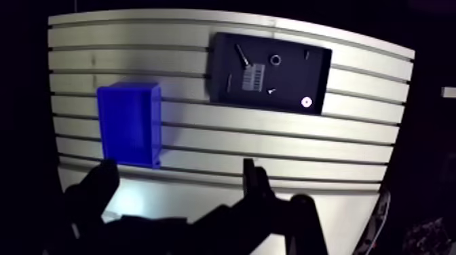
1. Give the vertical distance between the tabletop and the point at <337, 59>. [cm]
0.0
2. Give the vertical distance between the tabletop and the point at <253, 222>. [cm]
39.4
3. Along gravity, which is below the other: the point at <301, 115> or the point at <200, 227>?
point at <301, 115>
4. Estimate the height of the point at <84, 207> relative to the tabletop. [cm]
39.7
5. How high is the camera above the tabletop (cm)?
48.2
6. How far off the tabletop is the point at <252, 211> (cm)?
39.3
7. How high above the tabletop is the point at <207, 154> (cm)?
0.0
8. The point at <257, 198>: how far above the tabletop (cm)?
38.3
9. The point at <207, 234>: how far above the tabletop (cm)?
41.1
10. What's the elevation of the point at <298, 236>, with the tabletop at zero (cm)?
40.8
